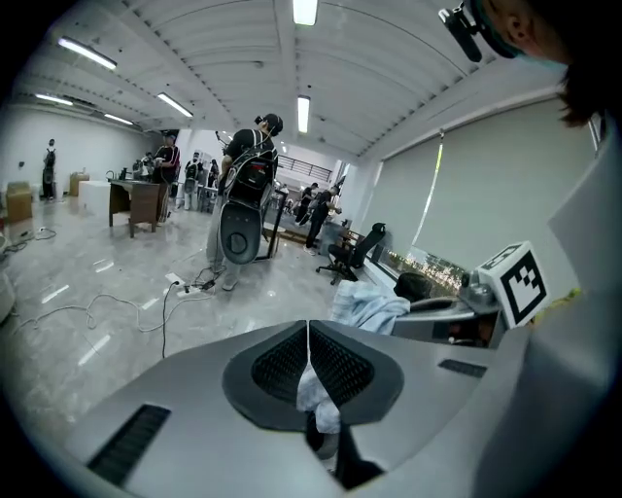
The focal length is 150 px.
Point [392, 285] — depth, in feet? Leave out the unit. 5.4
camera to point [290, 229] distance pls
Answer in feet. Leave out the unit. 13.4
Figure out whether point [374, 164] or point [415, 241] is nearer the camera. point [415, 241]
